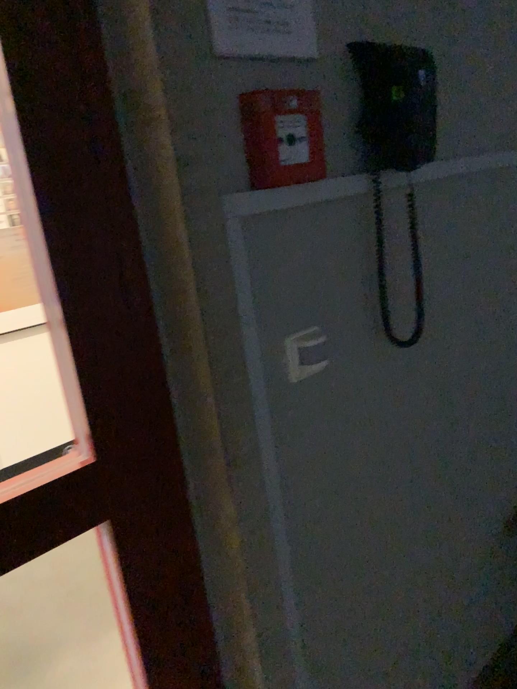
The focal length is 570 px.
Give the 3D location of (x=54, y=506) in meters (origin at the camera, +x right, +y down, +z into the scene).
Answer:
(-0.27, 0.22, 0.75)

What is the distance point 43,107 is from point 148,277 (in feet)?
0.82

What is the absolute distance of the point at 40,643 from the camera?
201cm

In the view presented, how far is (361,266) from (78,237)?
54 centimetres

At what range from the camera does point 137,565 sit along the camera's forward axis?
0.84 metres

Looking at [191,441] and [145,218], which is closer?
[145,218]

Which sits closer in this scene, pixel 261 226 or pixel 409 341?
pixel 261 226

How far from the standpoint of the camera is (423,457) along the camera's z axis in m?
1.30

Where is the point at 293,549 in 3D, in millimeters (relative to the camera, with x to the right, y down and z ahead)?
(64, 377, 1015)

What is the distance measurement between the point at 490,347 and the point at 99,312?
1.05m

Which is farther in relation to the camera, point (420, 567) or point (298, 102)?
point (420, 567)

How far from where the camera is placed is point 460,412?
1404mm

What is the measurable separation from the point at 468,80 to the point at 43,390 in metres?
3.05

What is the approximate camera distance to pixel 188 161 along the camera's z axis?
2.46ft

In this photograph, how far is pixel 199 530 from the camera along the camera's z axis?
35.8 inches

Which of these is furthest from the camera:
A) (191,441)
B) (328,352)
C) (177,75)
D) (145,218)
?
(328,352)

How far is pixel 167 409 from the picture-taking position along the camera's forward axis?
2.81 feet

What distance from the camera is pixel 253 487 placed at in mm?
892

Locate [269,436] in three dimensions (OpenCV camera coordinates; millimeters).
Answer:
(20, 161, 931)

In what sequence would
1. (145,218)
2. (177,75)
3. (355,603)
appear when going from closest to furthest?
(177,75) → (145,218) → (355,603)

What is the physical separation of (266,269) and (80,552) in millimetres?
2031

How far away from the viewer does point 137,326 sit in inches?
31.8

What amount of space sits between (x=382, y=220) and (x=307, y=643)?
81 cm
